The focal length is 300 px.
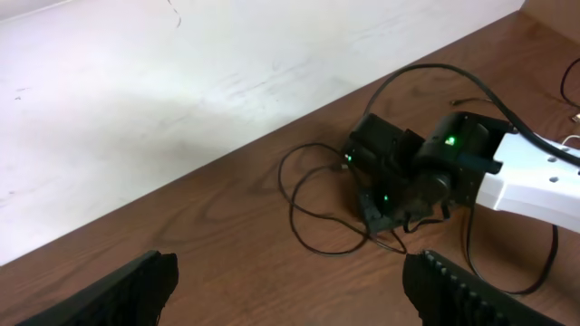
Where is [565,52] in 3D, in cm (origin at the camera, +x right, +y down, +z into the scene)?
(68.4, -27.6, 72.9)

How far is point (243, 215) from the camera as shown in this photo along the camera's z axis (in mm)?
543

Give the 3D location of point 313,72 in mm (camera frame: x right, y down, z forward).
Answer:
(40, -174, 566)

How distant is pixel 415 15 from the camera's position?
60.4 cm

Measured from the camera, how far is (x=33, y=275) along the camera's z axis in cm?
50.0

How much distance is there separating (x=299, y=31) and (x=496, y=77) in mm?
524

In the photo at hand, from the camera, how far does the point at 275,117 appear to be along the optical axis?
60.7 cm

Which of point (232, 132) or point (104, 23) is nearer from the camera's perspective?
point (104, 23)

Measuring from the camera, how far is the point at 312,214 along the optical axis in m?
0.538

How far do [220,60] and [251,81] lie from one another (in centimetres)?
7.5

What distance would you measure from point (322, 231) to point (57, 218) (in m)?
0.455

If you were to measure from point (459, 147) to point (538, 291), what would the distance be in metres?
0.365

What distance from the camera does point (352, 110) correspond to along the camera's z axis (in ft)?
2.168

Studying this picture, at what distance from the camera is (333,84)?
630mm

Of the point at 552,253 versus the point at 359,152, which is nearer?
the point at 359,152

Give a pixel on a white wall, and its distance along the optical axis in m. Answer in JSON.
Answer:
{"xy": [136, 100], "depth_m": 0.412}

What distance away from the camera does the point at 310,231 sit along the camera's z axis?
522mm

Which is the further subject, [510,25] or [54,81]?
[510,25]
